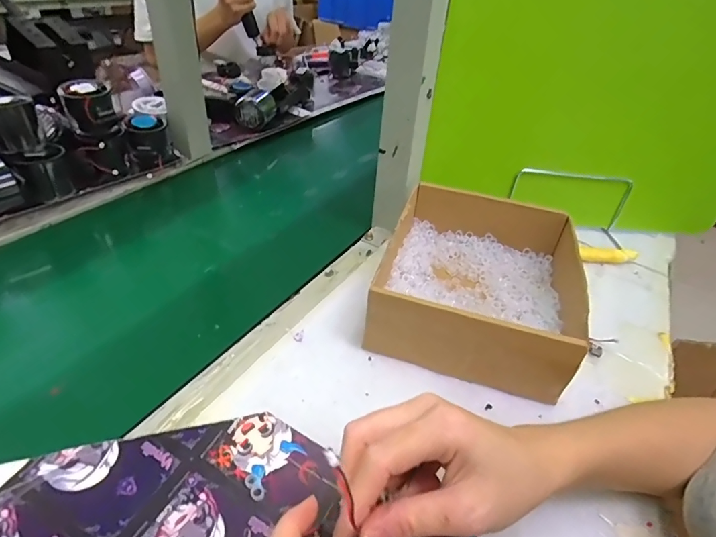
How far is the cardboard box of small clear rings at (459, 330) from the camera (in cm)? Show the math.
Edges: (371, 281), (590, 344)
Physical span ≈ 22.5 cm
Span in pixels = sqrt((590 - 371)^2 + (344 - 281)^2) = 228 px
Focal length ≈ 430 px
Depth = focal length * physical span / span in pixels = 430 * 22.5 / 228 = 42.4 cm
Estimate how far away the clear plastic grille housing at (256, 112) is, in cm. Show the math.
Edges: (256, 88), (256, 131)
Physical span ≈ 7.6 cm
Span in pixels = 131 - 88 = 43 px
Depth = focal length * physical span / span in pixels = 430 * 7.6 / 43 = 76.0 cm
